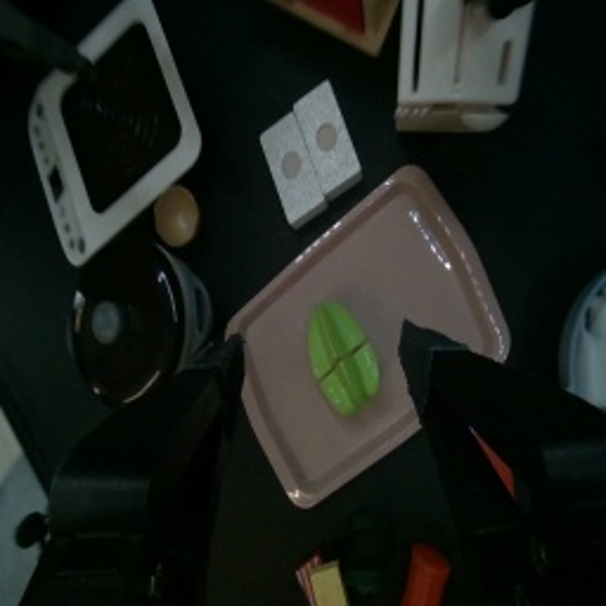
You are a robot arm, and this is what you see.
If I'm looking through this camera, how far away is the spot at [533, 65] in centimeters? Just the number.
34.4
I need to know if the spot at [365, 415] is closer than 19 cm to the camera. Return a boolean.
False
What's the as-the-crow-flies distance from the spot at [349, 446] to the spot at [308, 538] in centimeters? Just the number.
8.3
